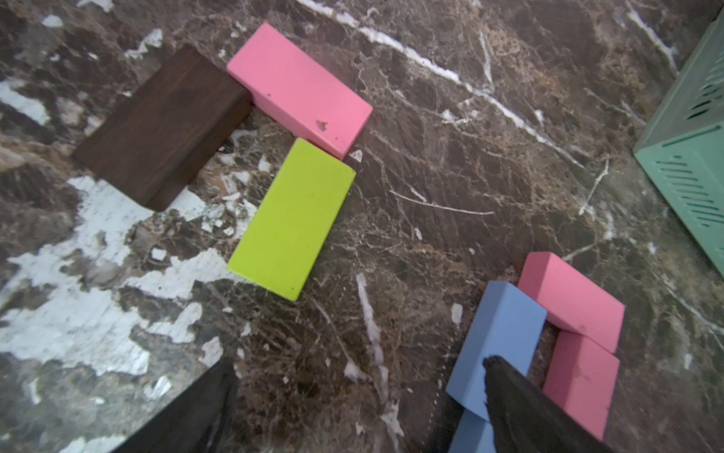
Prompt: How do I reposition the tool tip sideways and up or down so it's aimed at the dark brown block near (167,129)?
a. 75 mm left / 76 mm up
b. 75 mm left / 76 mm down
c. 75 mm right / 76 mm down
d. 75 mm right / 76 mm up
Response: a. 75 mm left / 76 mm up

Prompt: Can you tell me the distance from the gripper's fingers to the lime-green block near (283,239)?
a. 57 mm
b. 29 mm
Response: a. 57 mm

Prompt: how far do my fingers have to go to hit the pink block near (300,95), each way
a. 28 mm left / 86 mm up / 64 mm forward
b. 28 mm right / 86 mm down / 64 mm forward
c. 28 mm right / 86 mm up / 64 mm forward
d. 28 mm left / 86 mm down / 64 mm forward
Response: a. 28 mm left / 86 mm up / 64 mm forward

Prompt: How far is it from the fingertips to the blue block near (506,327)?
a. 80 mm
b. 142 mm
c. 45 mm
d. 26 mm
Response: a. 80 mm

Prompt: Would a 20 mm advance of the TCP along its approach vector fall short of the dark brown block near (167,129)?
a. Yes
b. No
Response: a. Yes

